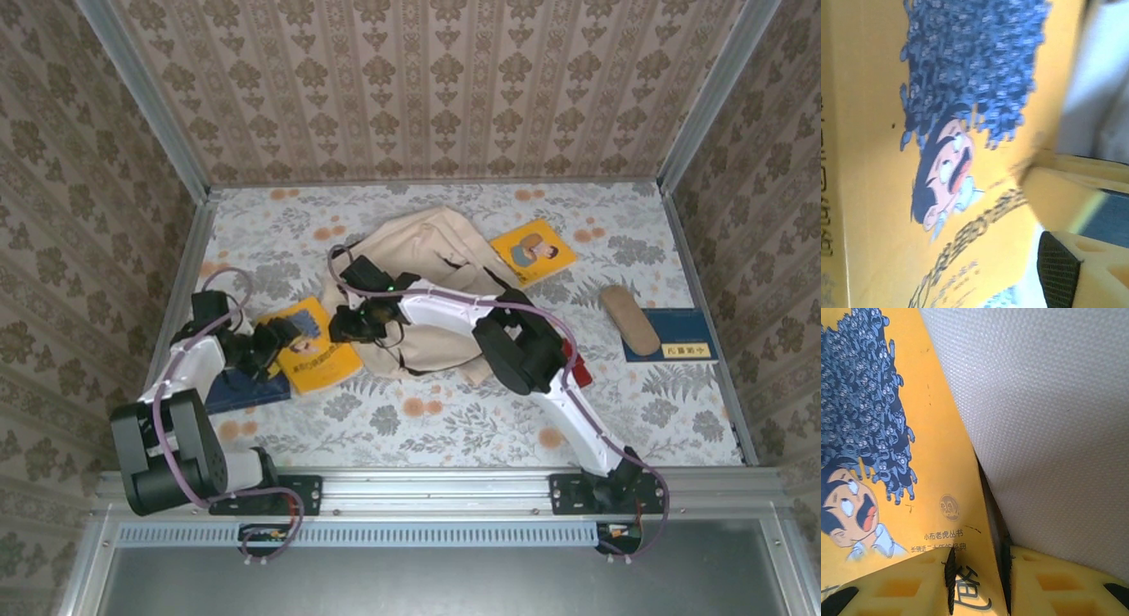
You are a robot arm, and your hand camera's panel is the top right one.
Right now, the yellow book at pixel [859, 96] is 5.3 cm from the gripper tips.
